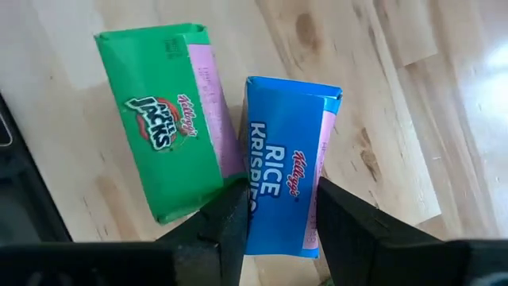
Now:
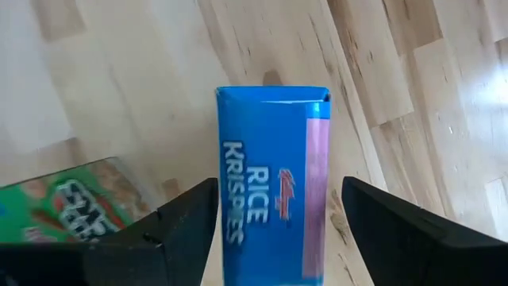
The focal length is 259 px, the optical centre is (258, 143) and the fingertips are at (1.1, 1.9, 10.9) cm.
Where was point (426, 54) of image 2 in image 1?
[449, 2]
